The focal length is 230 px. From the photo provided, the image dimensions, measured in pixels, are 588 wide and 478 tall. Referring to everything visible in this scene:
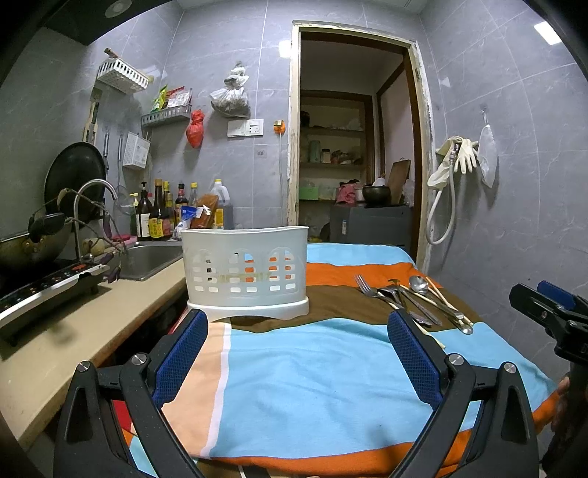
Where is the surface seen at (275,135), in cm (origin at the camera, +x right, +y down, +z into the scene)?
(-9.0, -52.3, 95.1)

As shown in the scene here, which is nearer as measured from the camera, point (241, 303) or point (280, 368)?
point (280, 368)

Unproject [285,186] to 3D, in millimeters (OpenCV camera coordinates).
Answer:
(-45, -280, 1008)

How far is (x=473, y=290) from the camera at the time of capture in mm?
775

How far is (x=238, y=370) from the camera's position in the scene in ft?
0.65

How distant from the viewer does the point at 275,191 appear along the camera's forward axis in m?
1.01

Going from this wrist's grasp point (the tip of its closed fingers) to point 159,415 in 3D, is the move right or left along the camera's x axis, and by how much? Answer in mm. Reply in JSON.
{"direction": "left", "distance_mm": 39}

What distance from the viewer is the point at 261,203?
1.02 m

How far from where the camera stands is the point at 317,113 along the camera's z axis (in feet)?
6.97

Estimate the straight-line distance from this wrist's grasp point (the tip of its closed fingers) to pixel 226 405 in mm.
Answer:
116

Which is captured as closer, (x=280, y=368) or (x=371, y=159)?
(x=280, y=368)

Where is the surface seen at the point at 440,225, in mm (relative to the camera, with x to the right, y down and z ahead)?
(768, -120, 1017)

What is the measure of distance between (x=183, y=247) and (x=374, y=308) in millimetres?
303

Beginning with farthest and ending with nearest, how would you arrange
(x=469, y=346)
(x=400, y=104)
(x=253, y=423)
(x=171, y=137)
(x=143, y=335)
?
(x=400, y=104)
(x=171, y=137)
(x=143, y=335)
(x=469, y=346)
(x=253, y=423)

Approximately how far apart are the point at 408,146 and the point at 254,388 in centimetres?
177.9

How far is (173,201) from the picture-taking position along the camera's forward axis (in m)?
0.97

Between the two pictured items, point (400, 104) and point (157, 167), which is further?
point (400, 104)

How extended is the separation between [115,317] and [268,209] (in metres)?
0.83

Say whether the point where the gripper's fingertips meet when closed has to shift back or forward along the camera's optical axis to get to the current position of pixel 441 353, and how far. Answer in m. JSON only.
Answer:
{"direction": "back", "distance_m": 0.062}

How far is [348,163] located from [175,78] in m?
1.81

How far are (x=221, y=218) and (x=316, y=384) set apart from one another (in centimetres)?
85.5

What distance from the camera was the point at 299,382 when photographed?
18.2 cm

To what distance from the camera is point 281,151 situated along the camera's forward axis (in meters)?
0.97

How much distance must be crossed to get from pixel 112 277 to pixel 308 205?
6.621ft

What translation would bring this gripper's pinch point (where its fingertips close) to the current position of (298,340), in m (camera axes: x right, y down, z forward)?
(0.005, 0.075, 0.122)

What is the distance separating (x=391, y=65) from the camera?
1378mm

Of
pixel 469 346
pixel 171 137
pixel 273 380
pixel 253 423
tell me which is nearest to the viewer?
pixel 253 423
